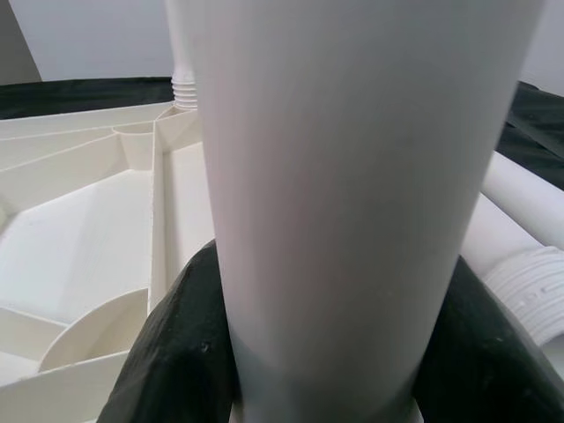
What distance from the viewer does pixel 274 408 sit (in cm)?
6.1

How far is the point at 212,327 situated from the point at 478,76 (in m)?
0.051

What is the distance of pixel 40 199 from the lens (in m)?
0.255

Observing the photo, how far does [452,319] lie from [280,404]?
0.105 ft

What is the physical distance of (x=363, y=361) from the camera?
5.5 cm

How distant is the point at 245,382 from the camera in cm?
6.2

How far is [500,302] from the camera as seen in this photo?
0.198 ft

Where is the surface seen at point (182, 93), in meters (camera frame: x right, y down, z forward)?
(-0.085, -0.096, 0.307)

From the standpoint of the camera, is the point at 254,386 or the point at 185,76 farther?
the point at 185,76

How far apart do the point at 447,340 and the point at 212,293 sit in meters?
0.040

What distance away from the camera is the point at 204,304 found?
6.0cm

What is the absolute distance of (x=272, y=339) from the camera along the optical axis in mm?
55

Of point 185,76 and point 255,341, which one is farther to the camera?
point 185,76

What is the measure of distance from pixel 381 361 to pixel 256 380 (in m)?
0.021

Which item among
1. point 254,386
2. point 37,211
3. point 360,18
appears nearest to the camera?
point 360,18

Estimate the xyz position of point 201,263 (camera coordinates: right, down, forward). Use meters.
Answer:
(-0.015, 0.011, 0.067)

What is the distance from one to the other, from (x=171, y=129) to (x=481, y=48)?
286mm

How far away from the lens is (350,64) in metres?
0.042

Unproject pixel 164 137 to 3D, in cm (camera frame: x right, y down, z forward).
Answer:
(-9.8, -5.7, 29.7)

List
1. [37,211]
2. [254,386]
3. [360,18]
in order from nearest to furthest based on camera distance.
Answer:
1. [360,18]
2. [254,386]
3. [37,211]

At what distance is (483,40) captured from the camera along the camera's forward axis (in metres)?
0.041
